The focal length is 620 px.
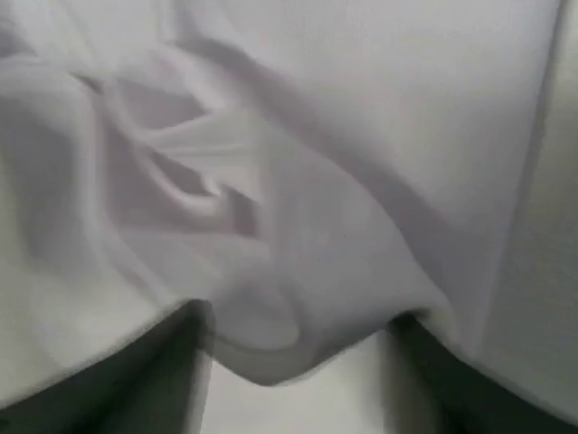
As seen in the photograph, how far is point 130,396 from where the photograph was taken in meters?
0.09

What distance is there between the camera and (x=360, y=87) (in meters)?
0.15

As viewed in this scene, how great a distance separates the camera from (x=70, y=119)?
233 millimetres

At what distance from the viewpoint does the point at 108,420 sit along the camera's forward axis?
79 mm

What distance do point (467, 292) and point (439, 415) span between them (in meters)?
0.09

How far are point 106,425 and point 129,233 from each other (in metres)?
0.14

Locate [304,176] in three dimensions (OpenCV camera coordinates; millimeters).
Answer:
(4, -10, 163)

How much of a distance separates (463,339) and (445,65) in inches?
3.00

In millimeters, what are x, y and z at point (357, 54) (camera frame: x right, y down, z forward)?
(17, -39, 152)

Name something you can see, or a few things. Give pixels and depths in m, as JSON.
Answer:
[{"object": "cloth", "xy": [289, 330], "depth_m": 0.163}]

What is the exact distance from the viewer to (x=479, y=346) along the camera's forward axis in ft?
0.56

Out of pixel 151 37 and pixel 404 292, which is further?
pixel 151 37

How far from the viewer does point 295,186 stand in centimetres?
16.3

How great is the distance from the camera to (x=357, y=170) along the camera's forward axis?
0.539ft

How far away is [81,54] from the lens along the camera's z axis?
21.2cm

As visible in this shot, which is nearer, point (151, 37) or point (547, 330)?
point (547, 330)

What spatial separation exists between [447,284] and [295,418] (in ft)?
0.33

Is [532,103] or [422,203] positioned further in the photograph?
[422,203]
